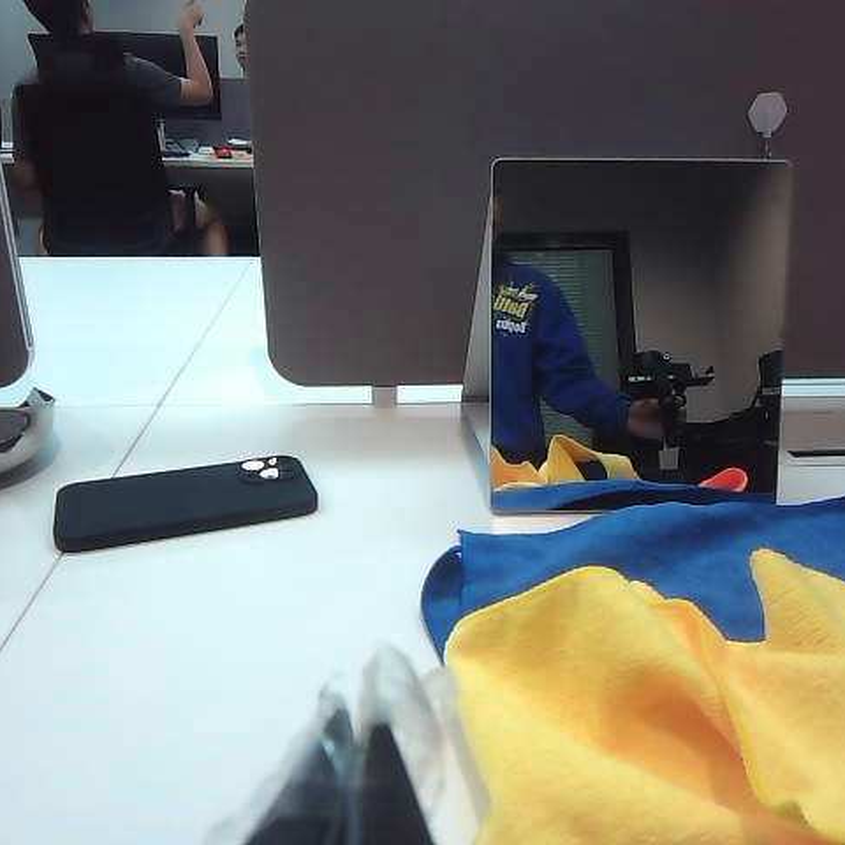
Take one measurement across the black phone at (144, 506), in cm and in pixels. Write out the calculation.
Actual size ≈ 15.9 cm
Edges: (55, 520), (311, 482)
Apparent size = √((311 - 55)² + (520 - 482)²) = 259 px
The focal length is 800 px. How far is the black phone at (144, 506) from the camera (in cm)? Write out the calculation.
Distance from the camera = focal length × actual size / apparent size = 800 × 15.9 / 259 = 49.1 cm
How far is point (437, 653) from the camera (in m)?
0.40
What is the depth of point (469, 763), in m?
0.30
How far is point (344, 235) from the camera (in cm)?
65.1
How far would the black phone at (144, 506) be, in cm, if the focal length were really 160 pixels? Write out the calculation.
Distance from the camera = focal length × actual size / apparent size = 160 × 15.9 / 259 = 9.8 cm
